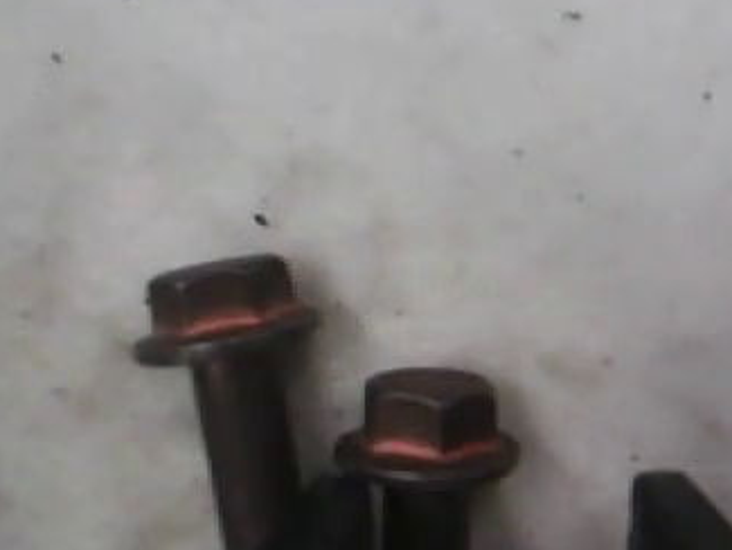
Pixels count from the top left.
Check whether the distance from the camera to pixel (573,451) is below 3.1 inches. No
Where along the depth axis is pixel (597,515), counting from the camera? 5.2 inches
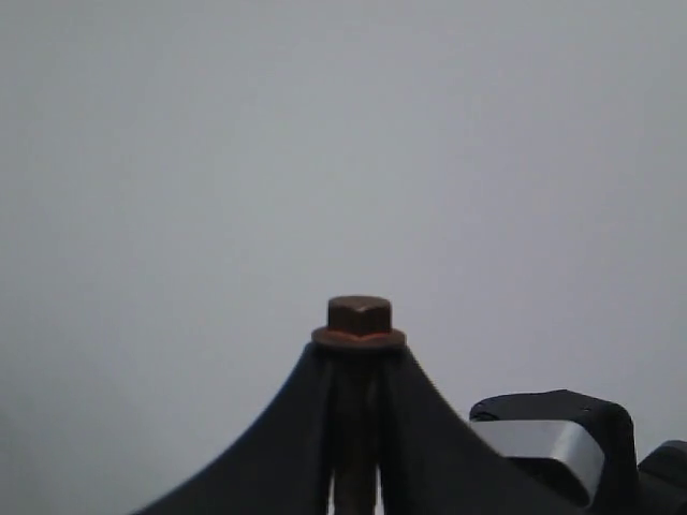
Check whether the distance from the camera to the rusty bolt at (359,319) is below 2 inches. No
Where along the depth axis is pixel (613,307), counting from the camera? 21.8 inches
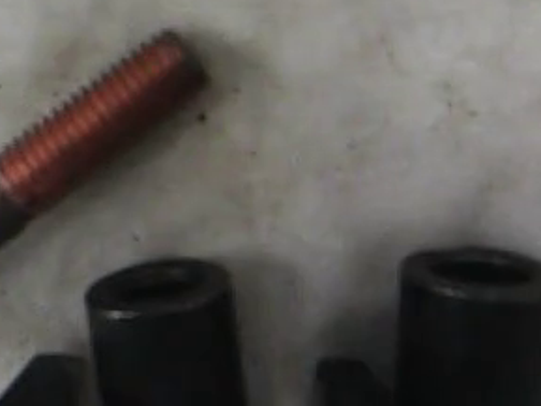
Check whether the distance from the camera to pixel (358,107) is below 2.2 inches. No
Where along the depth axis is pixel (364,320), counting from the camera? 4.7 inches
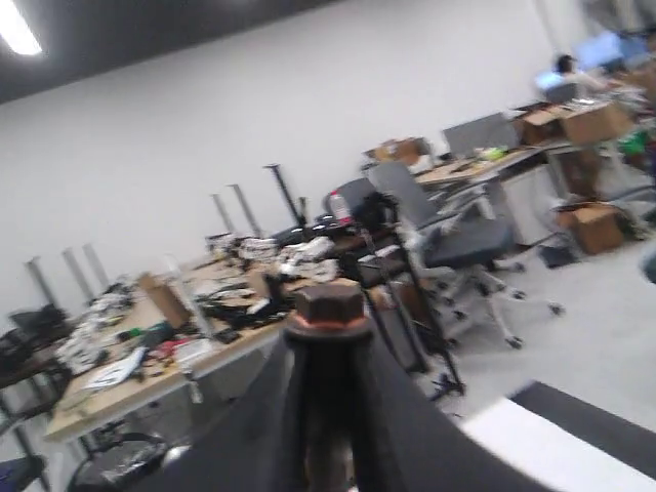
Check whether the distance from the camera to the held bolt at (326,305) is below 2 inches. No
Where along the depth axis is pixel (345,57), counting from the camera? 195.9 inches
